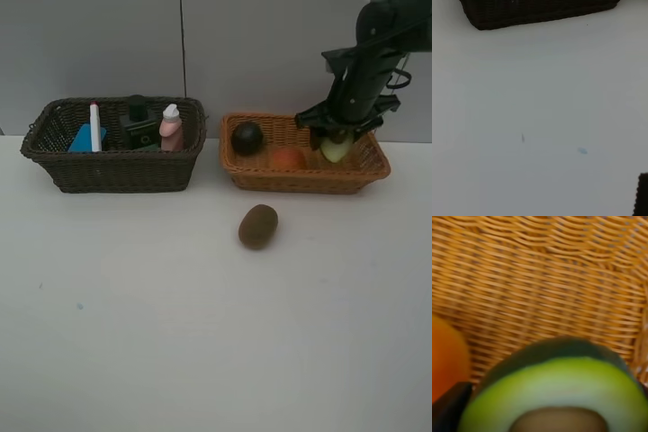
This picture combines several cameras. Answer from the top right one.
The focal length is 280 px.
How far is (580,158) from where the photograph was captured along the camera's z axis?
336mm

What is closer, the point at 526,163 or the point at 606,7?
the point at 526,163

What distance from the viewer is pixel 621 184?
12.66 inches

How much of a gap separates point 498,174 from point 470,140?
0.06m

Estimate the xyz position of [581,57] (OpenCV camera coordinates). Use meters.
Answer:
(0.062, -0.075, 0.425)

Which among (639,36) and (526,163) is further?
(639,36)

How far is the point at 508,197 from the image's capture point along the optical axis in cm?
30.8

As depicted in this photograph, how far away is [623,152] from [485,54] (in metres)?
0.24

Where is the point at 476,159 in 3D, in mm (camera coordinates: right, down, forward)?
(-75, 61, 329)

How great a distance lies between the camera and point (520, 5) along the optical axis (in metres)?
0.42

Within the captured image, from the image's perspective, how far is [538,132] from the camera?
0.35m

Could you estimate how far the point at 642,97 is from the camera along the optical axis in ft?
1.27

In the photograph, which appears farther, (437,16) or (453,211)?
(437,16)

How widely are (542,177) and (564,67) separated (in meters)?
0.17

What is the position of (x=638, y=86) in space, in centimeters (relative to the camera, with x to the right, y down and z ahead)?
(13.3, -3.0, 39.7)

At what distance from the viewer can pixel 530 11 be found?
1.439ft

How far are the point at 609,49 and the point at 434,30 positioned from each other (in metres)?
0.28

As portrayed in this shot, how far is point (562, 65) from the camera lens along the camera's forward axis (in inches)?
16.34

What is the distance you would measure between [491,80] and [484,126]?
0.08 m

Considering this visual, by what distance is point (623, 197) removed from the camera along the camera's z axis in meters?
0.31
